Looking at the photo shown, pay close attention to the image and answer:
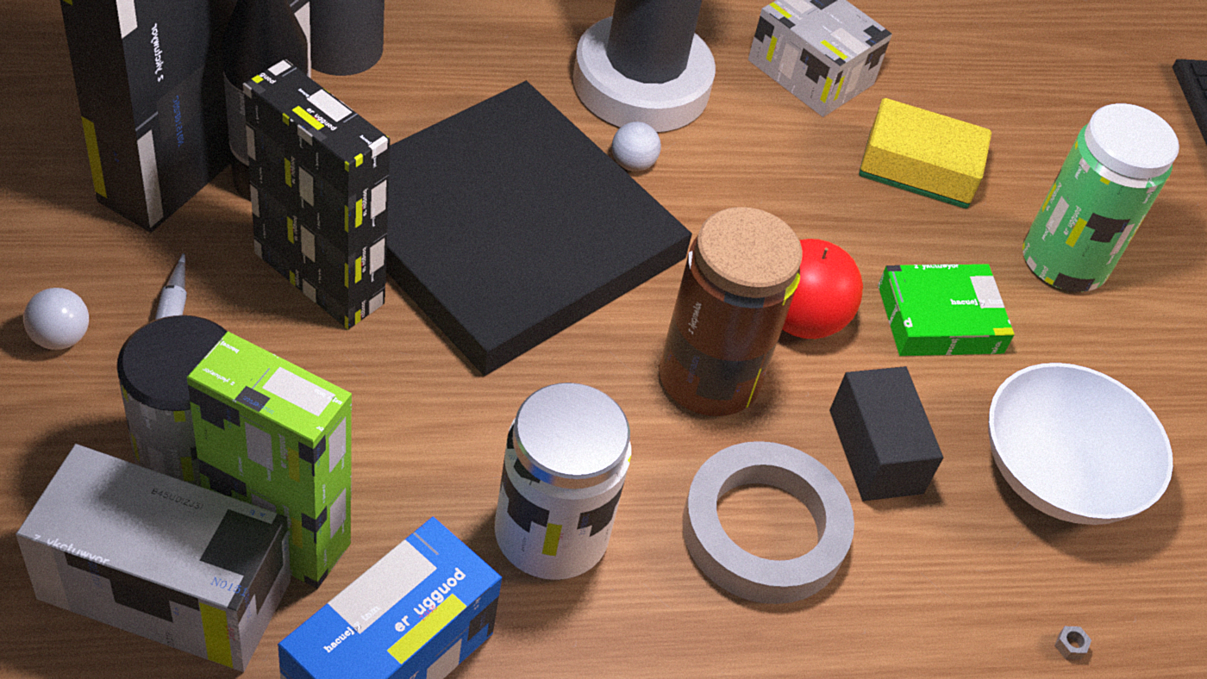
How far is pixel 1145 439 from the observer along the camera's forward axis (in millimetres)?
1108

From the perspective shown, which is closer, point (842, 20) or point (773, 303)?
point (773, 303)

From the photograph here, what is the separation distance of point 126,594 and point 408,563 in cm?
16.7

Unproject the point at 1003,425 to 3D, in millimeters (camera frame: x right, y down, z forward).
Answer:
(292, 63, 1115)

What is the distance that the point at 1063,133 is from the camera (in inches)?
53.15

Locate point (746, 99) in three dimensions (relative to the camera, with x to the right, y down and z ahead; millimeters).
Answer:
(123, -208, 1322)

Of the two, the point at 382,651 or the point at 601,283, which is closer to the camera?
the point at 382,651

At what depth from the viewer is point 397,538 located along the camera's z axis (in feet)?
3.316

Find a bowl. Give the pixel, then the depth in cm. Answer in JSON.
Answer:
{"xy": [1078, 444], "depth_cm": 113.0}

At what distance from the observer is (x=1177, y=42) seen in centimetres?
145.2

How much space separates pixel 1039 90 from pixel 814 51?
0.237 meters

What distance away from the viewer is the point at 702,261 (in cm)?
100.4

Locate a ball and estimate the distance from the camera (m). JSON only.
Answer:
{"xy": [636, 146], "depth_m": 1.220}

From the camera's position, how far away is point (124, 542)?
894mm

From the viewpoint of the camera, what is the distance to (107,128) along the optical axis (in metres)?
1.078

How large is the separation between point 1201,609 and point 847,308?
0.322m

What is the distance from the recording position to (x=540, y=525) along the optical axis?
3.122 ft

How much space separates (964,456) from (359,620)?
0.470m
